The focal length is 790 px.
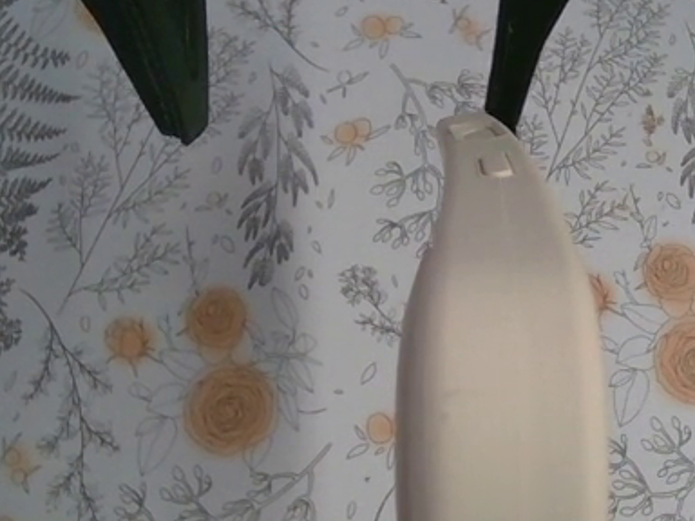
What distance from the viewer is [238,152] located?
0.383m

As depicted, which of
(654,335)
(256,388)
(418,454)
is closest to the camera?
(418,454)

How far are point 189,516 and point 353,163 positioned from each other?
0.557ft

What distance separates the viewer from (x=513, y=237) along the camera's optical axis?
0.073m

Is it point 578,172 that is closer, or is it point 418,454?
point 418,454

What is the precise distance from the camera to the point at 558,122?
36.1 centimetres

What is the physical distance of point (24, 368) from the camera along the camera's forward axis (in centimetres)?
36.9

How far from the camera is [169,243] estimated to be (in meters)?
0.375

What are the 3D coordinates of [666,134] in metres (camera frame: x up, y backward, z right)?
(0.059, -0.350, 0.149)

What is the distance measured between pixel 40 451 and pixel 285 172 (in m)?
0.160

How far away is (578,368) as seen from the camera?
64 millimetres

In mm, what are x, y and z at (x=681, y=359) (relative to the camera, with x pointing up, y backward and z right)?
(-43, -319, 144)

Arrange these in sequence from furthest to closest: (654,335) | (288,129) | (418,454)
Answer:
(288,129) > (654,335) > (418,454)

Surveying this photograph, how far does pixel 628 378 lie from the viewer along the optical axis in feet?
1.052

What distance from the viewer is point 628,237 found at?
0.339 meters

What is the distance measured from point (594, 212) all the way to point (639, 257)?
0.029m

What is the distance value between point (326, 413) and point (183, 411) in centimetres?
6.2

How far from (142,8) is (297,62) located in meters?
0.221

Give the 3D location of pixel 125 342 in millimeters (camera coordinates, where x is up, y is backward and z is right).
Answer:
(-37, -364, -95)

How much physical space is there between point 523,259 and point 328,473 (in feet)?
0.910

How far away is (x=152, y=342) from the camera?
0.362 m

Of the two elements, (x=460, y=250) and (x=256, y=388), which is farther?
(x=256, y=388)
